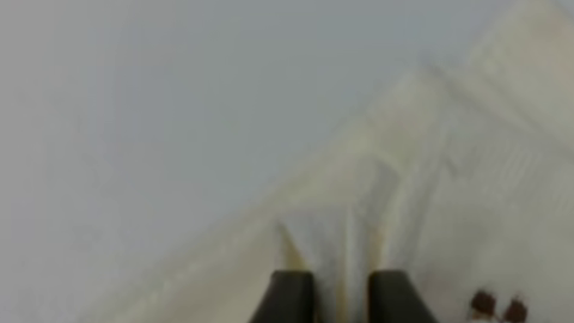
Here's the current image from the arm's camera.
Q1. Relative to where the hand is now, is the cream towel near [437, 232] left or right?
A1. Confirmed: right.

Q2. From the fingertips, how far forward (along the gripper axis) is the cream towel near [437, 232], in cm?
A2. 4.0 cm.

